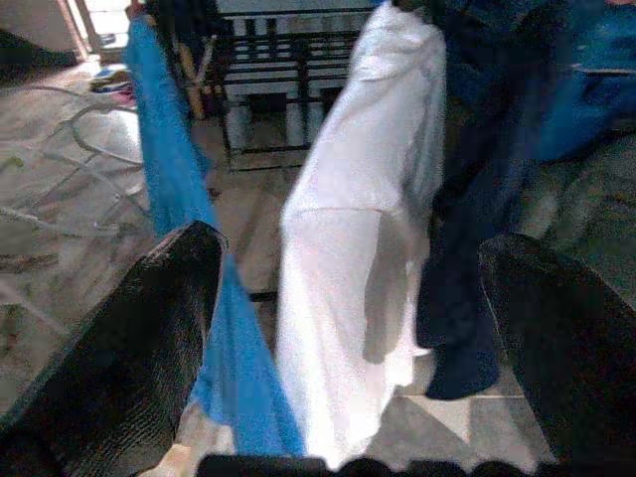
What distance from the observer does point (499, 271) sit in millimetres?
93

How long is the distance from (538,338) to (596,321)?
1.5 cm

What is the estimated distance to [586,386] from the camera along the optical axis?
6.6 centimetres

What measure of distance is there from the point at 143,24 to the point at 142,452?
14.06 inches

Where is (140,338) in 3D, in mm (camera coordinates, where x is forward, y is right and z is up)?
(63, -28, -16)

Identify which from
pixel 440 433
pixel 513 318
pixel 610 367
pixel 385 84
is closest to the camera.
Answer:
pixel 610 367

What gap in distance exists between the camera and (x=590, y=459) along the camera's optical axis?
0.07 meters

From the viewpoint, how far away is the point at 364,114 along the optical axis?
1.275 ft

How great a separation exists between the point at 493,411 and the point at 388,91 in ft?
2.53

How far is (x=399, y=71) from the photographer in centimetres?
40.9

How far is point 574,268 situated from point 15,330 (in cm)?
127.0

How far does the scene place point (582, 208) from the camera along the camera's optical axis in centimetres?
75.3

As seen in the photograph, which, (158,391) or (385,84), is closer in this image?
(158,391)

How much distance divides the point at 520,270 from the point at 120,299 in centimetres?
7.7

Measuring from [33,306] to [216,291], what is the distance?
1.01m

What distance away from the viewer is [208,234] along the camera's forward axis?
0.09 meters

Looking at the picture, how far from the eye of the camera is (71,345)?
6.1 cm

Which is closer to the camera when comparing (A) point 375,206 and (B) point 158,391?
(B) point 158,391

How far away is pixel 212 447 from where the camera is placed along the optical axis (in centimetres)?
80.4

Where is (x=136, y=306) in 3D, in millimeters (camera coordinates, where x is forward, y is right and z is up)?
(66, -30, -12)

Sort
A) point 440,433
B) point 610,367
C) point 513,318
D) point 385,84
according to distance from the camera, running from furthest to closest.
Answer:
point 440,433 → point 385,84 → point 513,318 → point 610,367

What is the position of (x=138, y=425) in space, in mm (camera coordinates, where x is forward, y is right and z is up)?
(64, -29, -31)

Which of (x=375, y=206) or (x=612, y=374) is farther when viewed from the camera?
(x=375, y=206)
